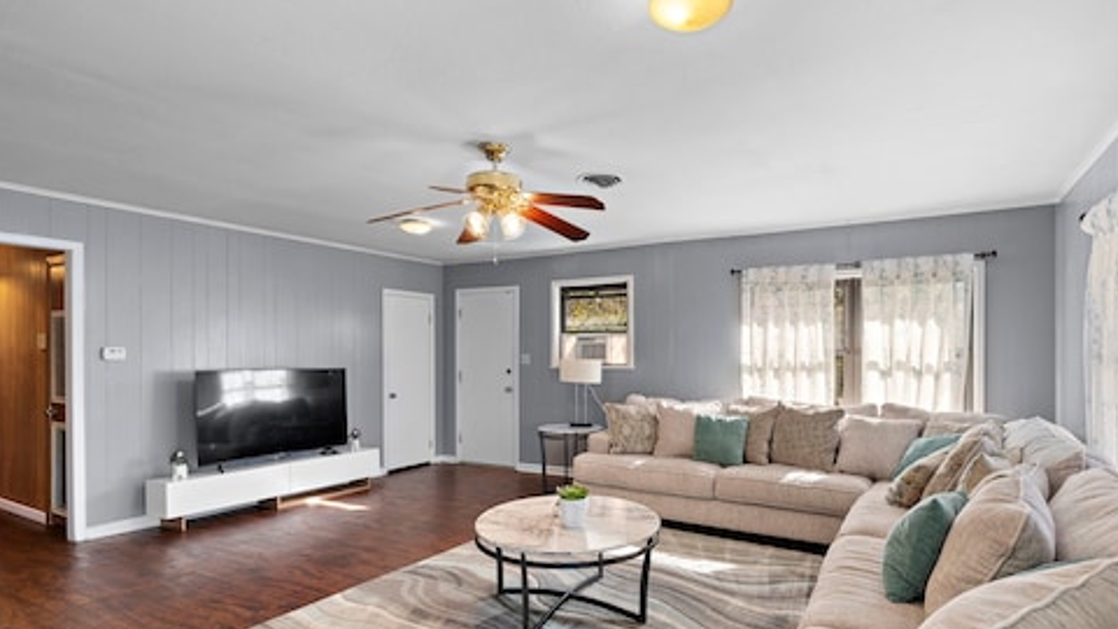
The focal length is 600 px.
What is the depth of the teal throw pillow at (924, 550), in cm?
203.5
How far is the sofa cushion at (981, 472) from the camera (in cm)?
252.2
